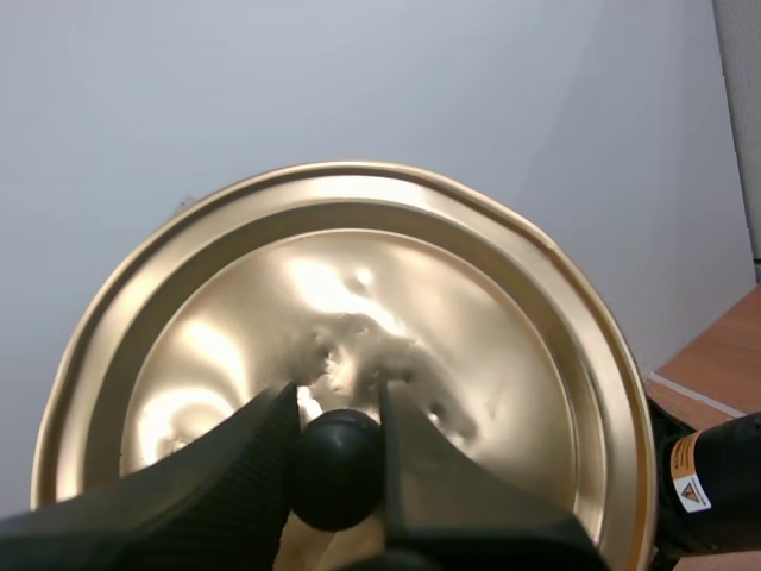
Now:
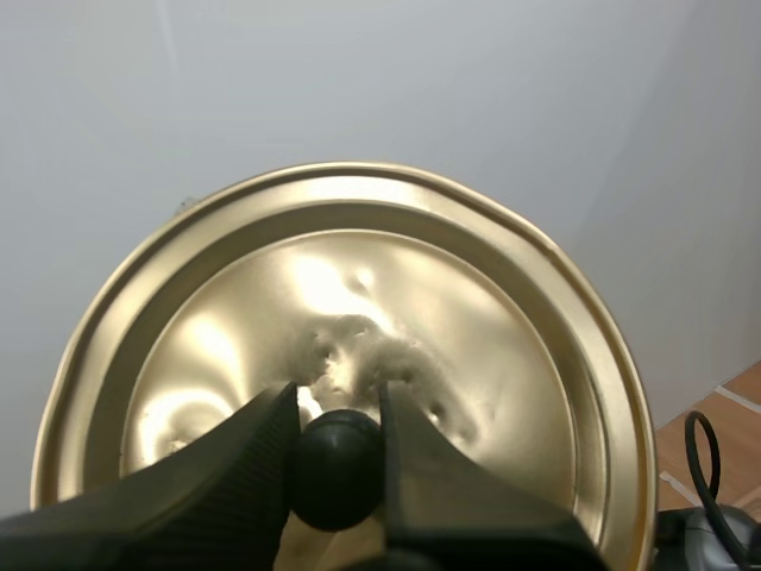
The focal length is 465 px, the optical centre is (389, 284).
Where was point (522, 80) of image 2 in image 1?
[440, 60]
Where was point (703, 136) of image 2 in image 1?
[619, 120]
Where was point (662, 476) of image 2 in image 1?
hidden
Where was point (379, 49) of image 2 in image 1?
[282, 22]
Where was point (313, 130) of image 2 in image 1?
[210, 112]
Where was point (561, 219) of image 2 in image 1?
hidden
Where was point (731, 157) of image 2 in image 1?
[646, 142]
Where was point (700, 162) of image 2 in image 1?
[619, 147]
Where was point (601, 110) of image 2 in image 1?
[521, 93]
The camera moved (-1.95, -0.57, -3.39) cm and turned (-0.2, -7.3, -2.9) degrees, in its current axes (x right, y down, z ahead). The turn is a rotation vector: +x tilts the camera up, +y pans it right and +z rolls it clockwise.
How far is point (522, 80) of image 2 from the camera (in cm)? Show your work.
In image 1: (440, 60)
Lens distortion: small
Without the rotation = (440, 60) rotated by (0.2, 7.3, 2.9) degrees = (513, 57)
Disparity in y = 57 − 80 = -23 px
Pixels from centre = 57 − 284 = -227 px
Depth = (focal length × move down − pixels from centre × move ahead) ÷ disparity = (465 × (-0.57) − (-227) × (-3.39)) ÷ (-23) = (-265.05 − 769.53) ÷ (-23) = -1034.58 ÷ (-23) = 45.0 cm
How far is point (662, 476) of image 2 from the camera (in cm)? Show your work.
In image 1: hidden, so can't triangulate
Depth ≈ 60.3 cm
